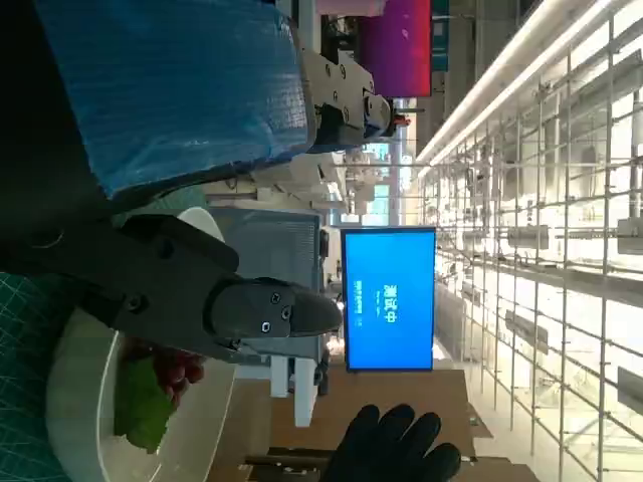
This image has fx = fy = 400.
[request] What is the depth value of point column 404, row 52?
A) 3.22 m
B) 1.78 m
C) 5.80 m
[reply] B) 1.78 m
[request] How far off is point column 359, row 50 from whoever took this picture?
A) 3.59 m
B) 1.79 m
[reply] B) 1.79 m
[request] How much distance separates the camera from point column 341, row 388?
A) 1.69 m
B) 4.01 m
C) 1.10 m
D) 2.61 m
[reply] B) 4.01 m
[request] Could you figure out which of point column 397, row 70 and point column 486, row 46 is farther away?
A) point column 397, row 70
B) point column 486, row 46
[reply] B) point column 486, row 46
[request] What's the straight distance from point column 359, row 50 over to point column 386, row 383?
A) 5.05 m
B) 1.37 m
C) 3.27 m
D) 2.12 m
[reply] C) 3.27 m
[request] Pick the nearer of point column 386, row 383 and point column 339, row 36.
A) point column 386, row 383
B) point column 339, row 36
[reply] B) point column 339, row 36
